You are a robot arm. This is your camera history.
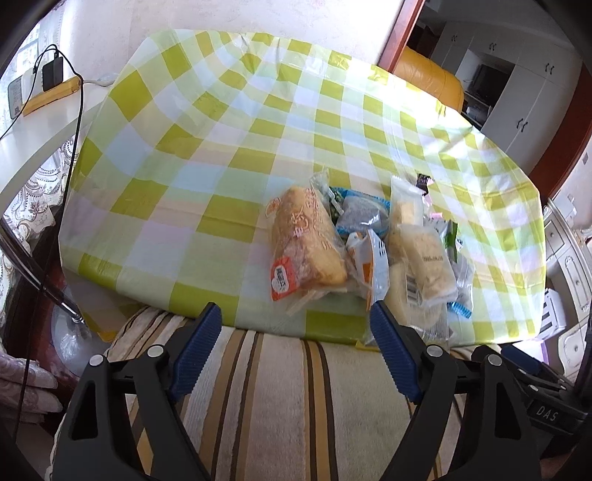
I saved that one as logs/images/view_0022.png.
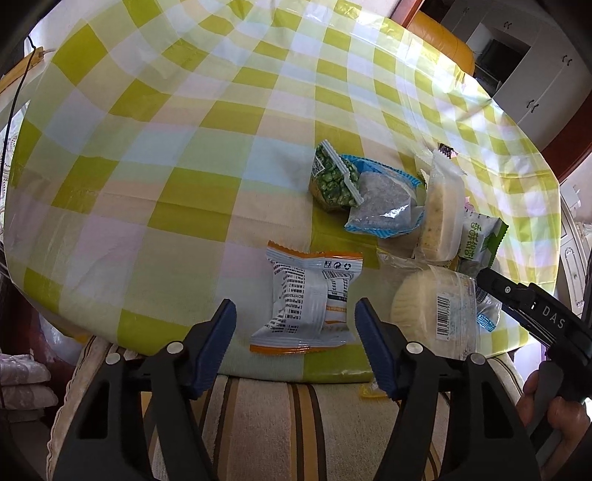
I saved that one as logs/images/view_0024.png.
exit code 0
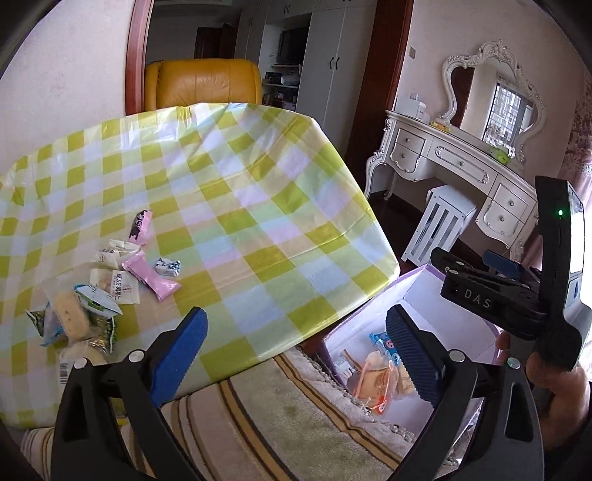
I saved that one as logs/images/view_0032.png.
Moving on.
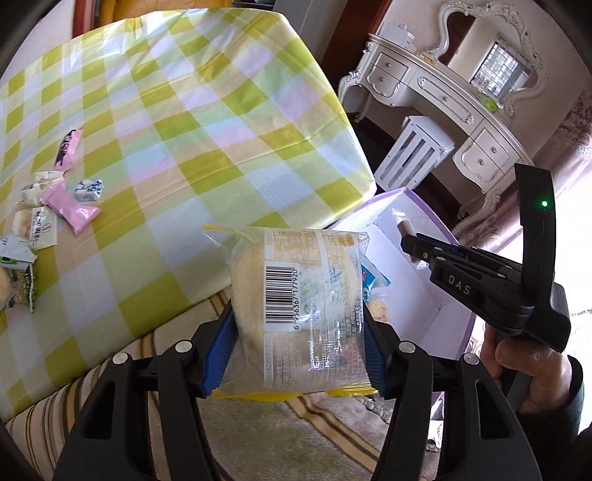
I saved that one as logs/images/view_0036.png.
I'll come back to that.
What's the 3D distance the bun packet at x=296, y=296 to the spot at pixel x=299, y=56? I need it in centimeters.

The distance is about 34.3 centimetres.

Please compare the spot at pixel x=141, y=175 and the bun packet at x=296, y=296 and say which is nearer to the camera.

That's the bun packet at x=296, y=296.

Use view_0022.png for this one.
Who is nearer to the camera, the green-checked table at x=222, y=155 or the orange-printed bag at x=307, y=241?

The orange-printed bag is in front.

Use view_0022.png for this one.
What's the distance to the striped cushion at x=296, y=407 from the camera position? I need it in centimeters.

Maybe 10.2 centimetres.

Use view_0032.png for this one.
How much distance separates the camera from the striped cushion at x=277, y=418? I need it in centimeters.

Roughly 13.9 centimetres.

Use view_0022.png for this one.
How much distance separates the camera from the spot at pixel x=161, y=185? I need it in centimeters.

The camera is 22.5 centimetres from the spot at pixel x=161, y=185.

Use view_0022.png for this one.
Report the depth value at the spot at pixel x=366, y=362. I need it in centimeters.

Around 14.6 centimetres.

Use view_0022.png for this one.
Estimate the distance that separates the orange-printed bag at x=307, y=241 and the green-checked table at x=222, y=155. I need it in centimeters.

20.5 centimetres

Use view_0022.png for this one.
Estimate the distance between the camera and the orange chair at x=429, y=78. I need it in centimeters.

Looks like 95.5 centimetres.

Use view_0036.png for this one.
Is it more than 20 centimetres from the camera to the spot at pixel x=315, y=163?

Yes

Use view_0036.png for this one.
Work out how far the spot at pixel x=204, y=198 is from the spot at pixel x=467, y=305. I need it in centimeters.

My estimate is 23.6 centimetres.

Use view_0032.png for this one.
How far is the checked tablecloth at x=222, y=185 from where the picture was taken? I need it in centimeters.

The checked tablecloth at x=222, y=185 sits about 44.8 centimetres away.

